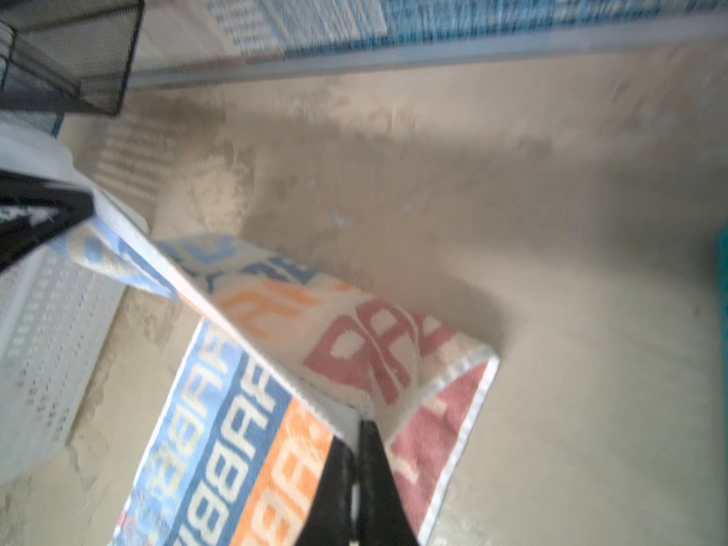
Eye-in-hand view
What's the camera's distance to the towel at x=231, y=426? Use a full sentence. Answer: The range from the camera to the towel at x=231, y=426 is 277 mm.
Determine whether pixel x=316, y=89 is positioned farther from the camera than pixel x=130, y=296. (Y/N) Answer: N
Camera distance of pixel x=681, y=34? Use a full sentence. Answer: The camera is separated from pixel x=681, y=34 by 212 mm.
Not the pixel distance, the real one: how far is pixel x=700, y=156 from the towel at x=231, y=426? Use a full sentence. Answer: The towel at x=231, y=426 lies at a distance from pixel x=700, y=156 of about 387 mm.
Distance from pixel x=306, y=133 to pixel x=720, y=449? Use a full sentence. Answer: The straight-line distance between pixel x=720, y=449 and pixel x=306, y=133 is 353 mm.
please estimate depth for pixel x=553, y=225
Use a full sentence. Answer: The depth of pixel x=553, y=225 is 211 mm.
